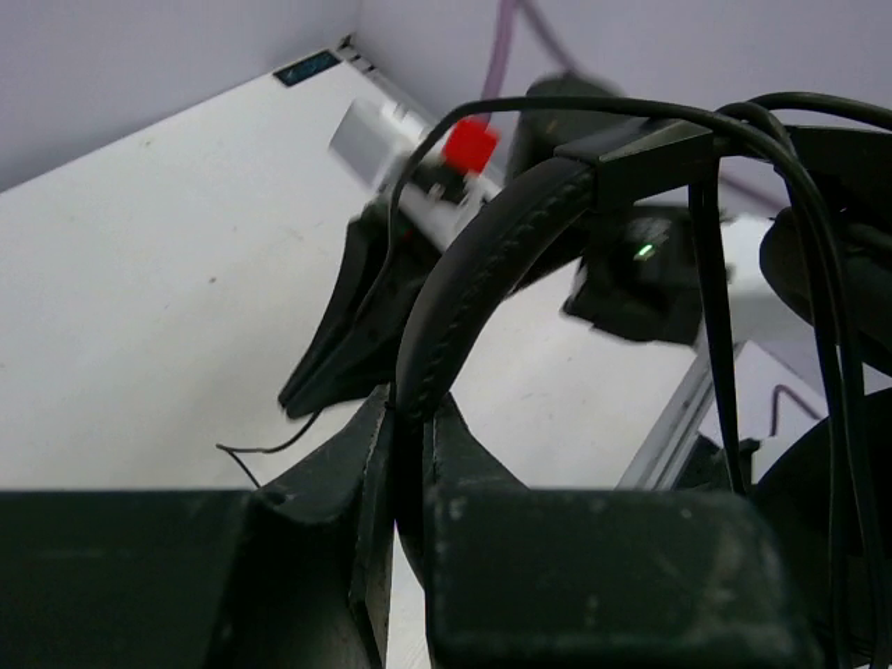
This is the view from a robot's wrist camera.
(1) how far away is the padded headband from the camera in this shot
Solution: 11.2 centimetres
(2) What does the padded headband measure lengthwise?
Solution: 6.0 centimetres
